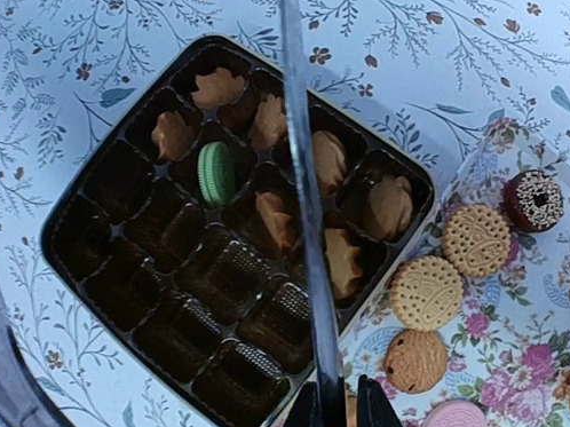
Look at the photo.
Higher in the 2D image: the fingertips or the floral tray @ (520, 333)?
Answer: the floral tray @ (520, 333)
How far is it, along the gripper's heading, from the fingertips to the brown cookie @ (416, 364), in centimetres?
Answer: 9.7 centimetres
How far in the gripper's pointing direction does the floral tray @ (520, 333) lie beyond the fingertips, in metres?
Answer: 0.112 metres
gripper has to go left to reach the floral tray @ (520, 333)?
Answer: nope
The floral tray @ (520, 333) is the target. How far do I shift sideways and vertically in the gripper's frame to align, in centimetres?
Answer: right by 12.5 centimetres, down by 9.9 centimetres
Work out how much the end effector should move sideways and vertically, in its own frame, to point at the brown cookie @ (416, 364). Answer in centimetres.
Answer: right by 4.9 centimetres, down by 10.3 centimetres
